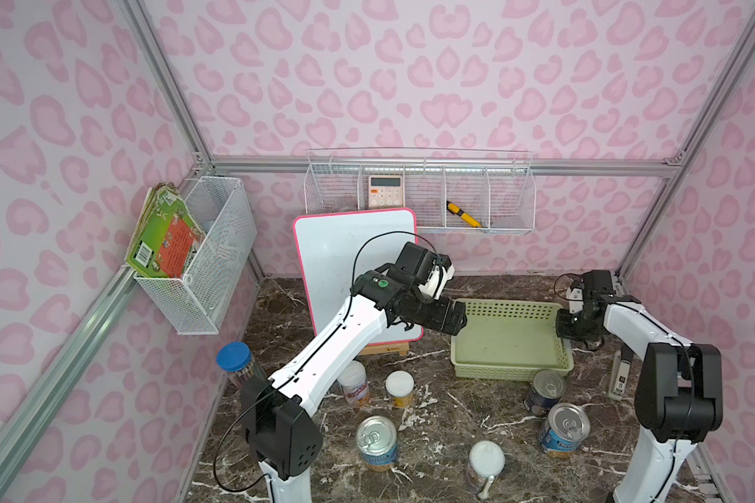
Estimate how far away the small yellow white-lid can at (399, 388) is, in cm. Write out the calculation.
Opposite edges: (399, 370), (399, 407)
True span ≈ 8.9 cm
Apparent span = 407 - 370 = 37 px
Focal length ≈ 380 px
Depth = focal length * true span / apparent span = 380 * 8.9 / 37 = 91.4 cm
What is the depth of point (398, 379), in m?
0.91
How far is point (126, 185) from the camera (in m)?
0.73
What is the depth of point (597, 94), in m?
0.86
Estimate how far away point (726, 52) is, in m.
0.80
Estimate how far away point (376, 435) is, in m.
0.79
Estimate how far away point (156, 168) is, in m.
0.81
